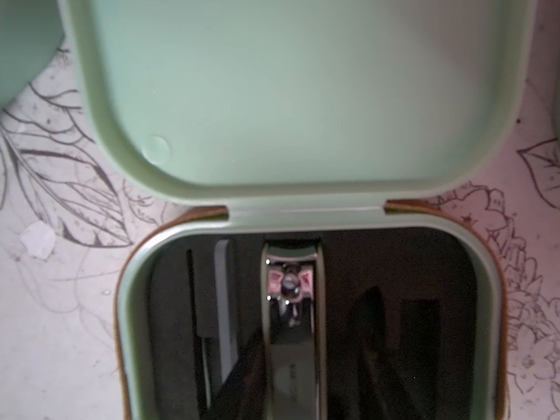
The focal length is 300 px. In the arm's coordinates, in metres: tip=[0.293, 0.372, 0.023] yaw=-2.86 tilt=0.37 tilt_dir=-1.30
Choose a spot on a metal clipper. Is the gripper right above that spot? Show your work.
Metal clipper: pixel (293, 360)
Where the gripper would land: (314, 352)
Offset right in the picture ≈ -0.006 m
Offset up in the picture ≈ 0.003 m
Picture right, in the arm's axes = (cos(yaw), sin(yaw)) = (cos(-2.86), sin(-2.86)) = (-0.961, -0.278)
Picture up, in the arm's axes = (-sin(yaw), cos(yaw)) = (0.278, -0.961)
Move = offset right × picture right + offset up × picture up = -0.006 × (-0.961, -0.278) + 0.003 × (0.278, -0.961) = (0.007, -0.001) m
New position = tip + move = (0.293, 0.372) + (0.007, -0.001) = (0.300, 0.371) m
Distance to move = √(0.007² + (-0.001)²) = 0.007 m
Lined up (within 0.02 m)? 0.007 < 0.02, so yes
